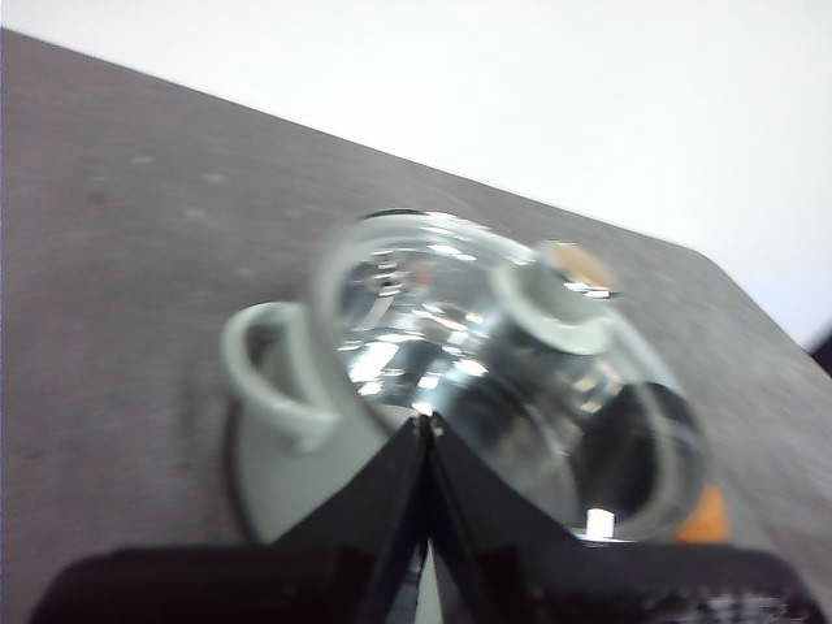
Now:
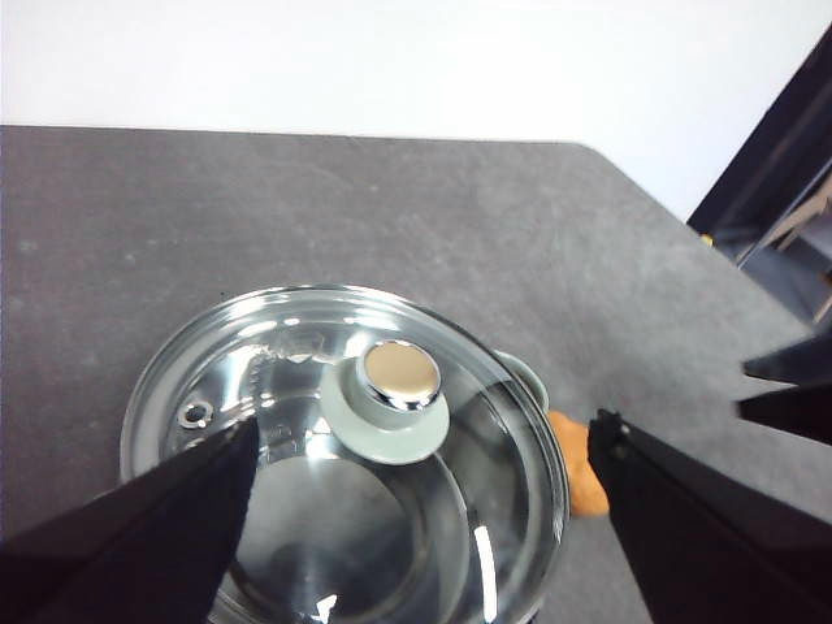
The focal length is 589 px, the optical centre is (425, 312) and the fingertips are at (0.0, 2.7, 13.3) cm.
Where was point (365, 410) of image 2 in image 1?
[546, 293]
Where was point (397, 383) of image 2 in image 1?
[579, 275]
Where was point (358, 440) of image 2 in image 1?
[530, 319]
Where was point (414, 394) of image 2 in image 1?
[592, 287]
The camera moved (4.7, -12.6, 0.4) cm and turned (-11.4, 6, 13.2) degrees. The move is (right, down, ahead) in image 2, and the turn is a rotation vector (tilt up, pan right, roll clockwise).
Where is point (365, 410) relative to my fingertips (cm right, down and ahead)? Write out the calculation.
In image 1: (546, 293)
Lens distortion: small
With the camera's turn undone = (546, 293) rotated by (11.4, -6, -13.2) degrees = (465, 155)
Shift in y = 155 - 410 = -255 px
Pixels from centre = 155 - 312 = -157 px
Depth = (focal length * move down - pixels from centre * move ahead) / shift = (589 * (-12.6) - (-157) * 0.4) / (-255) = (-7421.4 - (-62.8)) / (-255) = -7358.6 / (-255) = 28.9 cm
Right of the camera = (x - centre x) * depth / focal length = (365 - 425) * 28.9 / 589 = -2.9 cm
Down from the camera = (y - centre y) * depth / focal length = (410 - 312) * 28.9 / 589 = 4.8 cm
Offset = (right, down, depth) - fingertips = (-2.9, 4.8, 28.9) - (0.0, 2.7, 13.3) = (-2.9, 2.1, 15.6) cm
Would the fingertips close on that exact spot? no
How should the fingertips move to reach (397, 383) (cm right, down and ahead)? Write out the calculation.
In image 1: (579, 275)
Lens distortion: small
With the camera's turn undone = (579, 275) rotated by (11.4, -6, -13.2) degrees = (493, 129)
Shift in y = 129 - 383 = -254 px
Pixels from centre = 129 - 312 = -183 px
Depth = (focal length * move down - pixels from centre * move ahead) / shift = (589 * (-12.6) - (-183) * 0.4) / (-254) = (-7421.4 - (-73.2)) / (-254) = -7348.2 / (-254) = 28.9 cm
Right of the camera = (x - centre x) * depth / focal length = (397 - 425) * 28.9 / 589 = -1.4 cm
Down from the camera = (y - centre y) * depth / focal length = (383 - 312) * 28.9 / 589 = 3.5 cm
Offset = (right, down, depth) - fingertips = (-1.4, 3.5, 28.9) - (0.0, 2.7, 13.3) = (-1.4, 0.8, 15.6) cm
Would the fingertips close on that exact spot? no
